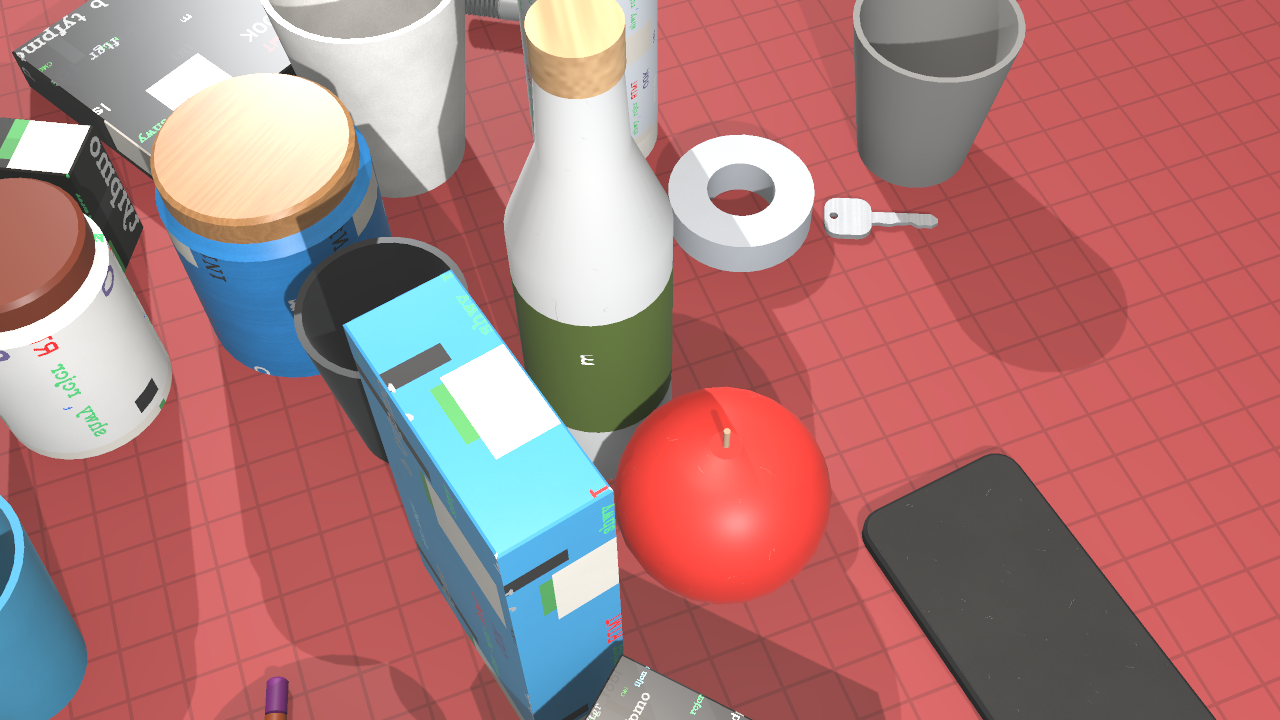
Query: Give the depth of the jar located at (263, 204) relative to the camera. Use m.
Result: 0.534 m
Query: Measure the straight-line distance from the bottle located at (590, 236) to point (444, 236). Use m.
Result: 0.216 m
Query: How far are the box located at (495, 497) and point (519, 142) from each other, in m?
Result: 0.339 m
